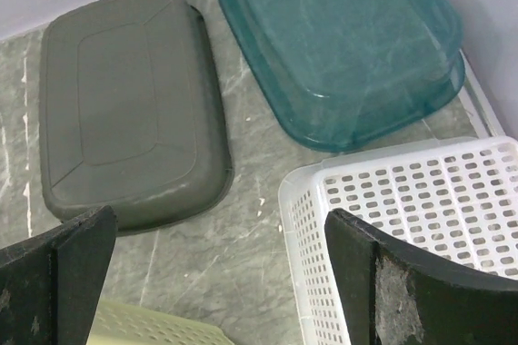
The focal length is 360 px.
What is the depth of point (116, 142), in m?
0.440
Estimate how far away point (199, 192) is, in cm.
42.3
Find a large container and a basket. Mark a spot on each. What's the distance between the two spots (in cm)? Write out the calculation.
Large container: at (349, 39), depth: about 49.7 cm
Basket: at (443, 196), depth: about 31.9 cm
Difference in the image plane: about 20.9 cm
Depth difference = 49.7 - 31.9 = 17.8 cm
Distance = sqrt(difference in the image plane^2 + depth difference^2) = sqrt(20.9^2 + 17.8^2) = 27.5 cm
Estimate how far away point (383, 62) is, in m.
0.477
